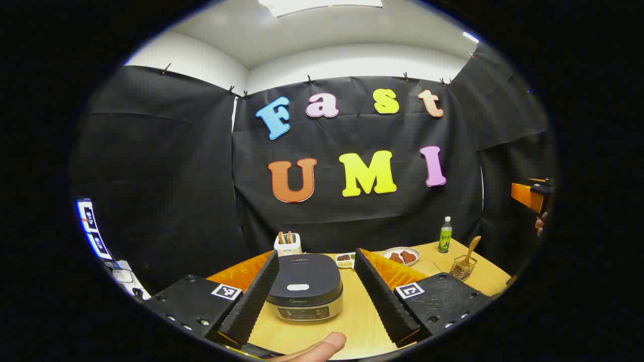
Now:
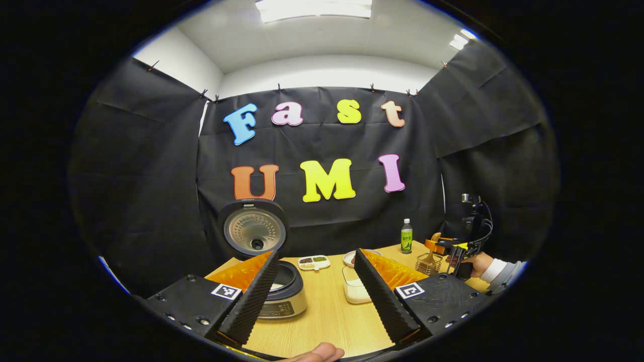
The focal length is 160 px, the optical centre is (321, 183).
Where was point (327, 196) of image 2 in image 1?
[367, 190]
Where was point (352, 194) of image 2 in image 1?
[393, 188]
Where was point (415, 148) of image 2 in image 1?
[455, 140]
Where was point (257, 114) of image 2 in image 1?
[290, 107]
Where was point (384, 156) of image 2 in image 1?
[425, 147]
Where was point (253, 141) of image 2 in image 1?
[289, 135]
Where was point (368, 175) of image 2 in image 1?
[409, 168]
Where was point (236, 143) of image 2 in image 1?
[271, 137]
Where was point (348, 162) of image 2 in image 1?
[388, 154]
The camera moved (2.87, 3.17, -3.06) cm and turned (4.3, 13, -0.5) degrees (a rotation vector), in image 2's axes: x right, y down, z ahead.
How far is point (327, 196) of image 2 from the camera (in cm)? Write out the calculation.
In image 1: (367, 190)
Lens distortion: small
Without the rotation = (367, 190) rotated by (-4.3, -13, 0.5) degrees = (330, 202)
Disparity in y = 202 - 196 = 6 px, too small to triangulate
Estimated depth ≈ 103.2 cm
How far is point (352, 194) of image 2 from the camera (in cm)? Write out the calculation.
In image 1: (393, 188)
Lens distortion: small
Without the rotation = (393, 188) rotated by (-4.3, -13, 0.5) degrees = (353, 200)
Disparity in y = 200 - 194 = 6 px, too small to triangulate
Estimated depth ≈ 104.2 cm
